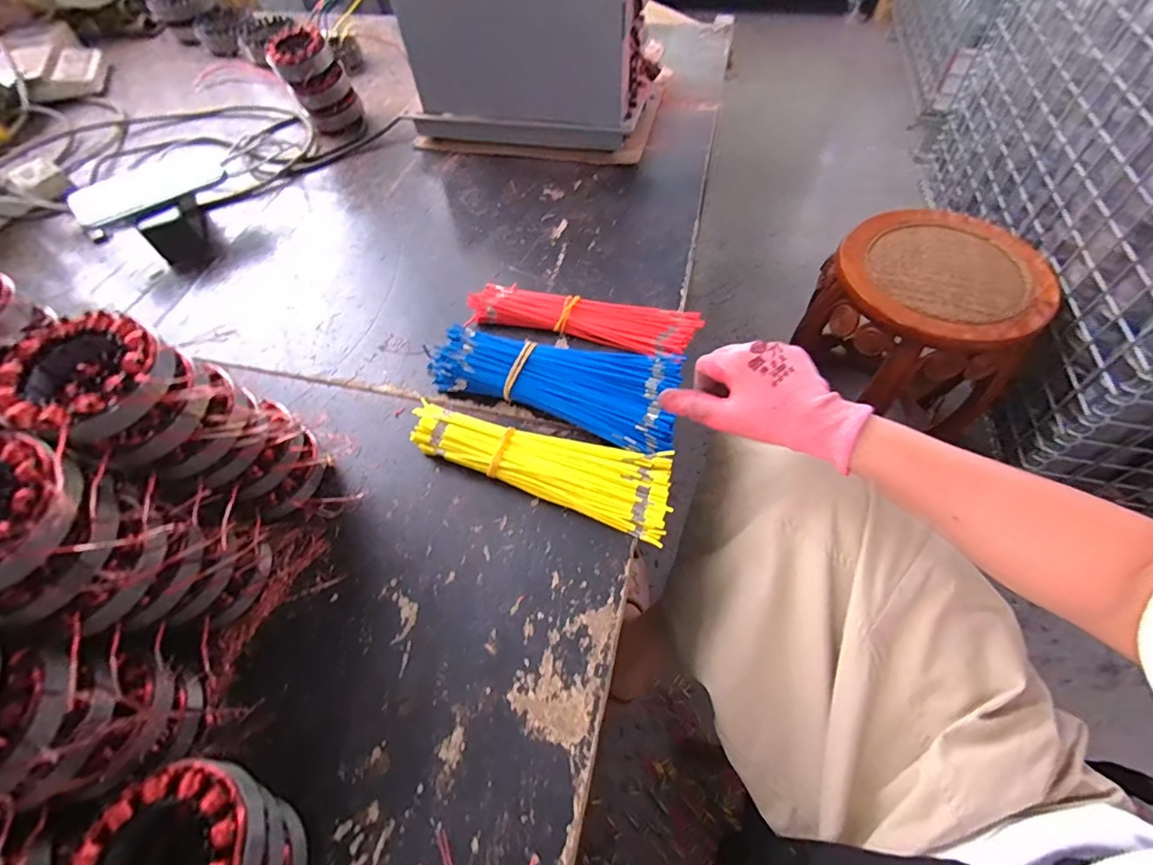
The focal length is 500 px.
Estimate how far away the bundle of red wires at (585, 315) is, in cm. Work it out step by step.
Endpoints: (467, 303), (693, 337)
Real size ≈ 24.6 cm
Size in the image = √((693 − 467)² + (337 − 303)²) = 229 px
Depth = focal length × real size / size in the image = 500 × 24.6 / 229 = 53.7 cm
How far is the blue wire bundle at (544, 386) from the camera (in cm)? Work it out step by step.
Endpoints: (433, 383), (675, 417)
Real size ≈ 23.7 cm
Size in the image = √((675 − 433)² + (417 − 383)²) = 244 px
Depth = focal length × real size / size in the image = 500 × 23.7 / 244 = 48.6 cm
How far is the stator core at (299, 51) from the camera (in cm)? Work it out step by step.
Endpoints: (274, 72), (323, 36)
Real size ≈ 9.0 cm
Size in the image = √((323 − 274)² + (72 − 36)²) = 61 px
Depth = focal length × real size / size in the image = 500 × 9.0 / 61 = 73.8 cm
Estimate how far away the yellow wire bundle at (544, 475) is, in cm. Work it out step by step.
Endpoints: (409, 437), (670, 492)
Real size ≈ 23.9 cm
Size in the image = √((670 − 409)² + (492 − 437)²) = 267 px
Depth = focal length × real size / size in the image = 500 × 23.9 / 267 = 44.8 cm
